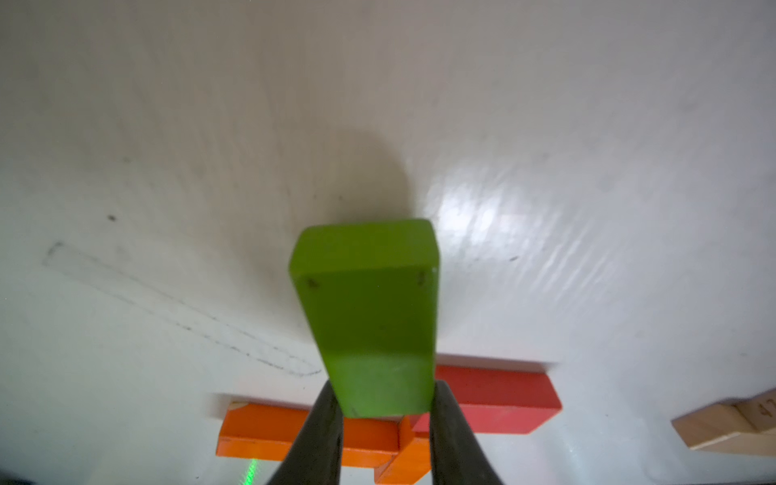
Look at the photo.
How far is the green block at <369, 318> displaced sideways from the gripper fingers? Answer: Approximately 4 mm to the left.
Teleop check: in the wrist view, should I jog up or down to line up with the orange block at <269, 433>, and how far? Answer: Should be 44 mm down.
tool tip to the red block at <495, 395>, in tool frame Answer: Shift 45 mm to the right, 15 mm down and 10 mm forward.
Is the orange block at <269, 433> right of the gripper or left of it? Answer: Left, no doubt.
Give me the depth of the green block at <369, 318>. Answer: Approximately 62 mm.
